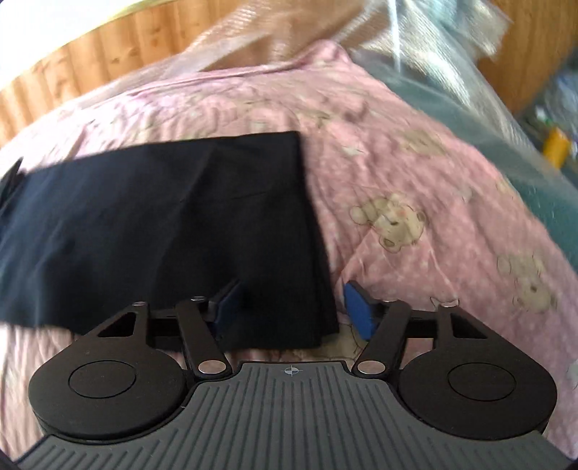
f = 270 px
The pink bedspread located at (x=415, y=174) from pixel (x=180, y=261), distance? Approximately 8.4 inches
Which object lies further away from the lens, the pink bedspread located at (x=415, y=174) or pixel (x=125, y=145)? Pixel (x=125, y=145)
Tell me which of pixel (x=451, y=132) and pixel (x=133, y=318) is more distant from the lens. Pixel (x=451, y=132)
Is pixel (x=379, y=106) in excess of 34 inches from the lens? No
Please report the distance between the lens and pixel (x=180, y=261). Approximately 6.3 inches
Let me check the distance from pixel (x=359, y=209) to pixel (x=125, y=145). Approximately 12.9 inches
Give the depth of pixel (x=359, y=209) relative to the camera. Approximately 8.2 inches
